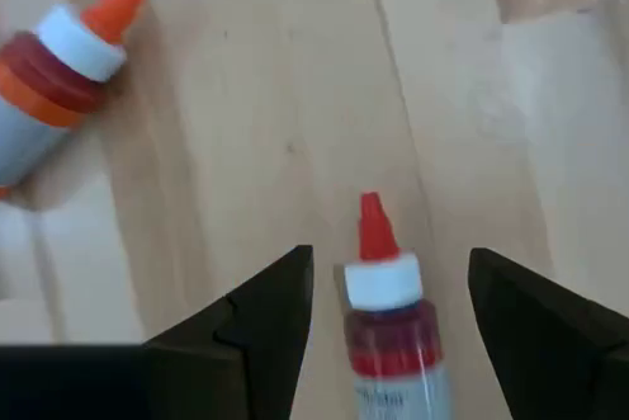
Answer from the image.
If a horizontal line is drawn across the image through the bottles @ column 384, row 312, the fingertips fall above it.
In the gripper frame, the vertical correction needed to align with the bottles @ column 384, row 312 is 3.3 cm down.
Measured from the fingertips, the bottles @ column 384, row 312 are 4.0 cm away.
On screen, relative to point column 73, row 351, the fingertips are higher.
